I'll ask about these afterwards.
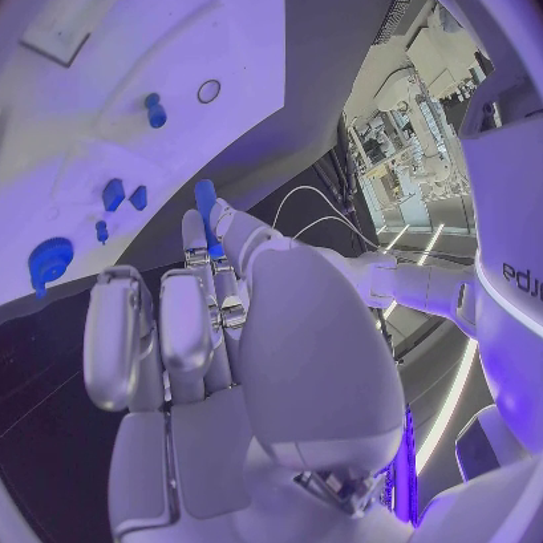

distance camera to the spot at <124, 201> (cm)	16.8
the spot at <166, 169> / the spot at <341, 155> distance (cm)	62.9
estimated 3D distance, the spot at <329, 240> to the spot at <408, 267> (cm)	32.7
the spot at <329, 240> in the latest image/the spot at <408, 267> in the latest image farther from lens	spot at <329, 240> in the latest image
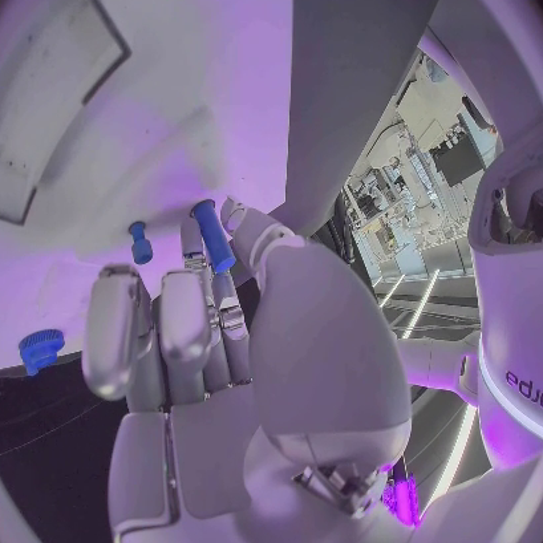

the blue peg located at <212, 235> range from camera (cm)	12.4
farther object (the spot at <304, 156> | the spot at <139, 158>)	spot at <304, 156>
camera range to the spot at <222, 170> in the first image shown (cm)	28.9
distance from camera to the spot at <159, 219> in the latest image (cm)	11.2
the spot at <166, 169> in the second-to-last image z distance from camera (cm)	18.2
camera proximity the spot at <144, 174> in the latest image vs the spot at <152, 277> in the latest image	spot at <144, 174> in the latest image
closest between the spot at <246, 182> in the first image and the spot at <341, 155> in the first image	spot at <246, 182> in the first image
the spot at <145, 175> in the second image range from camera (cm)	7.7
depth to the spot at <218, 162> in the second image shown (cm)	11.0
